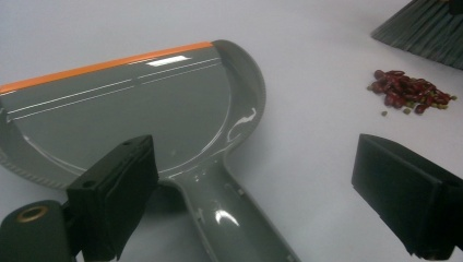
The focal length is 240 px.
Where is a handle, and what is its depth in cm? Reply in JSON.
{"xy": [241, 238], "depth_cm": 13.0}
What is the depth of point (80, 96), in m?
0.18
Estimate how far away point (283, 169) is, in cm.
16.2
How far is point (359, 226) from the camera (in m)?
0.14
